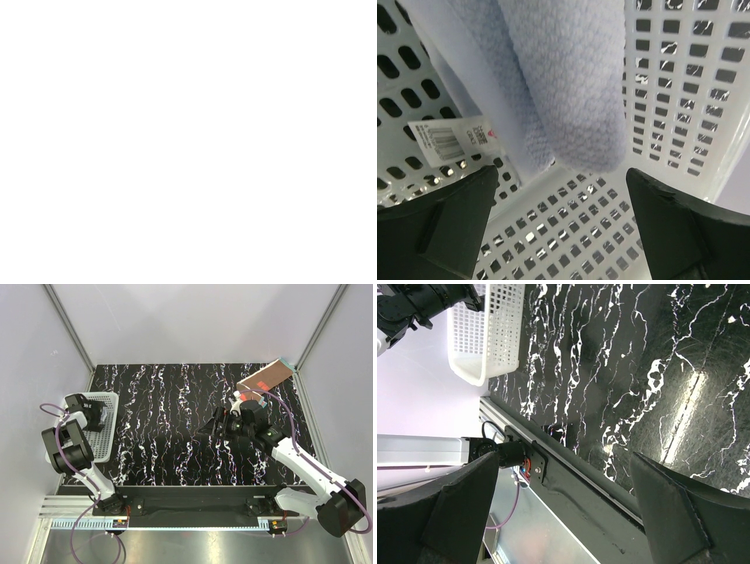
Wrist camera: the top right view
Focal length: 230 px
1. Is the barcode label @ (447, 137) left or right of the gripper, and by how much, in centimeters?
6.0 cm to the left
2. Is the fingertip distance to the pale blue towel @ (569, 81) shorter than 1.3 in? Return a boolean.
false
